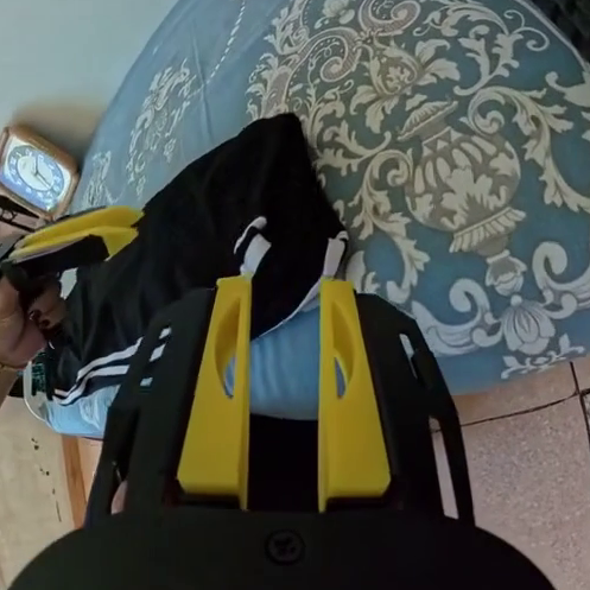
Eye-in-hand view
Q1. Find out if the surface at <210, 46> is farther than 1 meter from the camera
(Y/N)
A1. N

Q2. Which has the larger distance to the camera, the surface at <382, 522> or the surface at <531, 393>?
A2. the surface at <531, 393>

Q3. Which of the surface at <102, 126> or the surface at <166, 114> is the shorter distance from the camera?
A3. the surface at <166, 114>

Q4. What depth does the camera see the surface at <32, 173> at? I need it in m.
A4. 1.126 meters

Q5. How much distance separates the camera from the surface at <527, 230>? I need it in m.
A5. 0.171 meters

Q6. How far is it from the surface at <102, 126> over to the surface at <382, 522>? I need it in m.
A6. 1.391 meters

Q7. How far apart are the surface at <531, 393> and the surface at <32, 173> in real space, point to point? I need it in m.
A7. 1.909 meters

